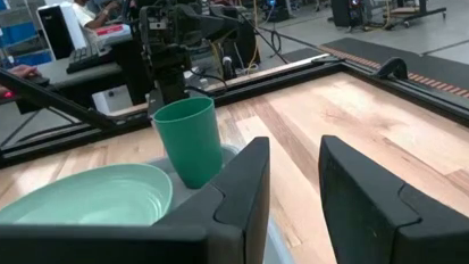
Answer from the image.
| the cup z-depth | 44.7 cm |
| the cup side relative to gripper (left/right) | left |
